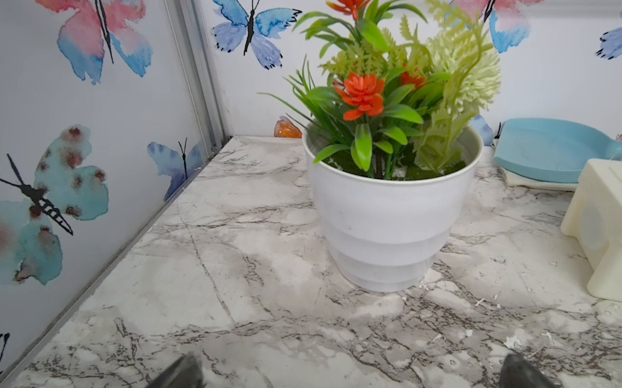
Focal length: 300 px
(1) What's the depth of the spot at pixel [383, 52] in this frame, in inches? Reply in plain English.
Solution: In camera coordinates, the spot at pixel [383, 52] has a depth of 6.5 in.
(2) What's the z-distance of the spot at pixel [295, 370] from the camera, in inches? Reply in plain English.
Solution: The distance between the lens and the spot at pixel [295, 370] is 8.1 in.
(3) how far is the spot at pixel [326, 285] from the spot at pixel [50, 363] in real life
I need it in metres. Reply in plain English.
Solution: The spot at pixel [326, 285] lies at a distance from the spot at pixel [50, 363] of about 0.194 m.
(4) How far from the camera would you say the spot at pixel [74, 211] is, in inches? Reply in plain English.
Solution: The spot at pixel [74, 211] is at a depth of 13.5 in.
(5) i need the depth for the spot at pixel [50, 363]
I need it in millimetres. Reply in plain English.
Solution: In camera coordinates, the spot at pixel [50, 363] has a depth of 226 mm.
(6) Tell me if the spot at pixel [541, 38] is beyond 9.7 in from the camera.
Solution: Yes
